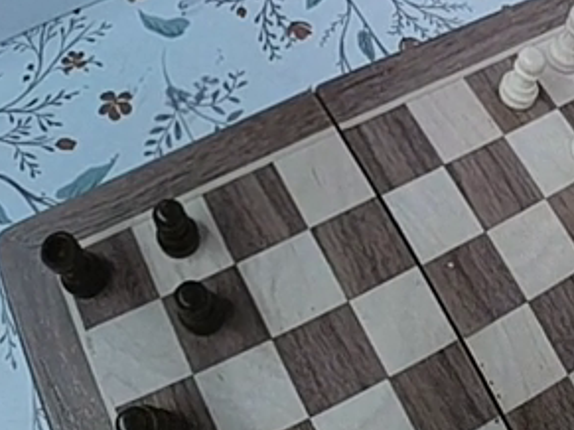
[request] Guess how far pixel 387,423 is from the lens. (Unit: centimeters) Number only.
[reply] 21.8
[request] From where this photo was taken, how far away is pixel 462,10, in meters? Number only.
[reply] 0.315
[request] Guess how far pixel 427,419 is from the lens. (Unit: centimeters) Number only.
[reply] 21.8
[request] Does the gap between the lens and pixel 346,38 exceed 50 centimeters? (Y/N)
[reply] N
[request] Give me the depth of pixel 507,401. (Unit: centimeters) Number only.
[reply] 21.9
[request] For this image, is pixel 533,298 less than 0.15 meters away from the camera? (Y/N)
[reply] N
